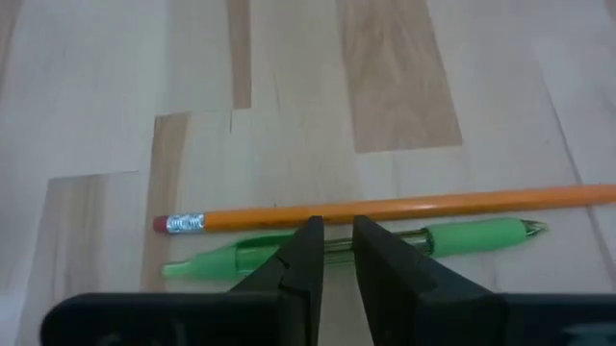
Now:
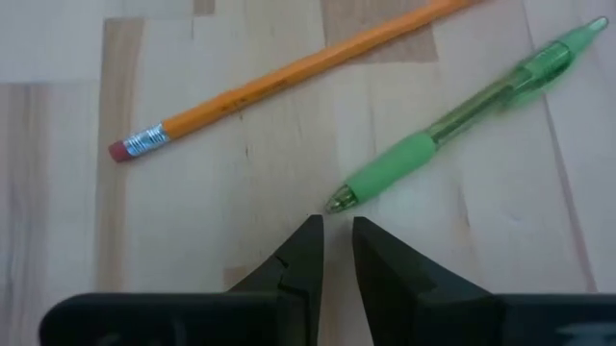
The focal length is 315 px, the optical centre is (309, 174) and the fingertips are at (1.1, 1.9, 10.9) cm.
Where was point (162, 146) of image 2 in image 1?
[200, 233]
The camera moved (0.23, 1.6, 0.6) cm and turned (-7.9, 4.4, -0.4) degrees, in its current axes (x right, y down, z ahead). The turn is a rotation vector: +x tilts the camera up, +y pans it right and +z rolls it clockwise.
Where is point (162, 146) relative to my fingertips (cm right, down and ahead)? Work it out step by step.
Match in image 1: (200, 233)
Lens distortion: small
With the camera's turn undone = (200, 233) rotated by (7.9, -4.4, 0.4) degrees = (174, 189)
Parallax in y = 189 - 146 = 43 px
Pixels from centre = 189 - 174 = 15 px
Depth = (focal length * move down - pixels from centre * move ahead) / parallax = (315 * 1.6 - 15 * 0.6) / 43 = (504 - 9) / 43 = 495 / 43 = 11.5 cm
Right of the camera = (x - centre x) * depth / focal length = (162 - 309) * 11.5 / 315 = -5.4 cm
Down from the camera = (y - centre y) * depth / focal length = (146 - 174) * 11.5 / 315 = -1.0 cm
Offset = (right, down, depth) - fingertips = (-5.4, -1.0, 11.5) - (1.1, 1.9, 10.9) = (-6.5, -2.9, 0.6) cm
Would closing now pinch that exact spot? no
